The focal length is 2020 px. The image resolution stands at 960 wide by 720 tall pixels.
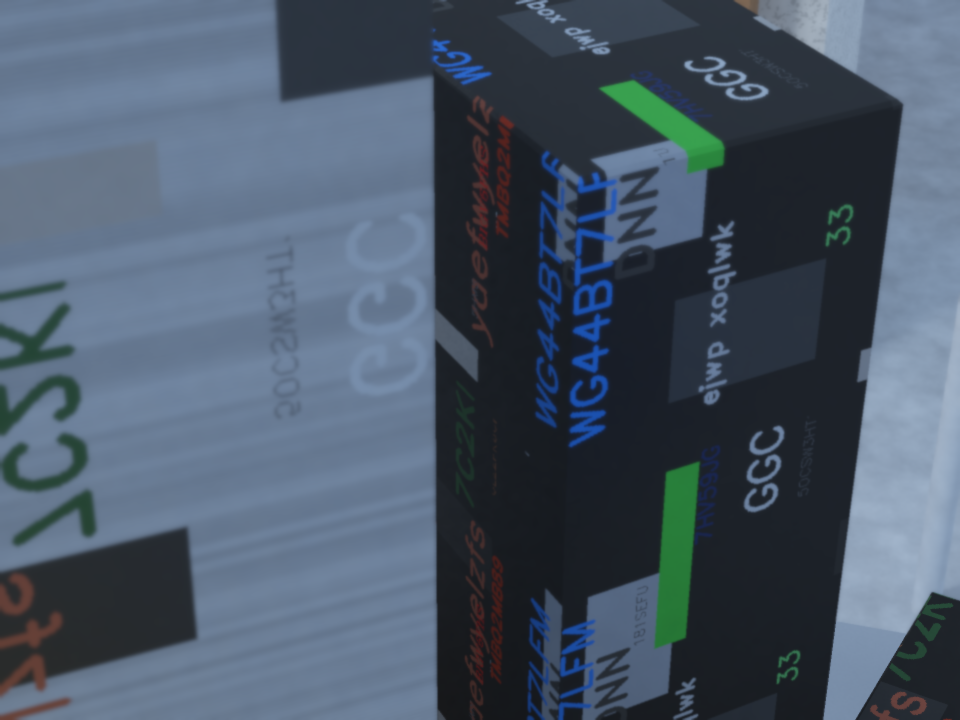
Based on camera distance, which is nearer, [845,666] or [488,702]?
[488,702]

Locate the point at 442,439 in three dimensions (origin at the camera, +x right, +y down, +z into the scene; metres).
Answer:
(-0.007, 0.015, 0.383)

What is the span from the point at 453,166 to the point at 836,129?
0.215 ft

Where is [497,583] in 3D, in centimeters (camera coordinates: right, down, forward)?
(0.3, 4.2, 37.7)

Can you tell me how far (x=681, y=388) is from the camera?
1.122 feet

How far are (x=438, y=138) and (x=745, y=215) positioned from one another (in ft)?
0.186

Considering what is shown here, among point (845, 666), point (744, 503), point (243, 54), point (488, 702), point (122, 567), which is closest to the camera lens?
point (243, 54)

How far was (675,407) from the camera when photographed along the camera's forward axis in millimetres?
343

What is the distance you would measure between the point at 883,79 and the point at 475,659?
2.774 m

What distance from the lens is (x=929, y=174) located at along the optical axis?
109.96 inches

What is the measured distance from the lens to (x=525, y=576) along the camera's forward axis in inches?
14.36

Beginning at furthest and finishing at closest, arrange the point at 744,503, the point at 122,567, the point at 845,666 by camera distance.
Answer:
the point at 845,666 > the point at 744,503 > the point at 122,567

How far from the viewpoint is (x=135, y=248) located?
22.5 centimetres

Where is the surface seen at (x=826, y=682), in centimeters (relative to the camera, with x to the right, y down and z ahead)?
(6.9, 6.4, 40.2)

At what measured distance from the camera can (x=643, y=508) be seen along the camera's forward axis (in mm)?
352

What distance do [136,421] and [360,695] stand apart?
58 mm

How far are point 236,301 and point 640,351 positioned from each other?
0.114 metres

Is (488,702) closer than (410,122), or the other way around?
(410,122)

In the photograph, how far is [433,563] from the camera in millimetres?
266

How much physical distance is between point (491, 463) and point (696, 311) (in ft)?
0.174

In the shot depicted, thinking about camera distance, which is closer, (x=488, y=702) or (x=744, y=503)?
(x=744, y=503)

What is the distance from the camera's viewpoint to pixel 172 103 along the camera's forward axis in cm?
21.8

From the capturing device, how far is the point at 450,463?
1.256 ft
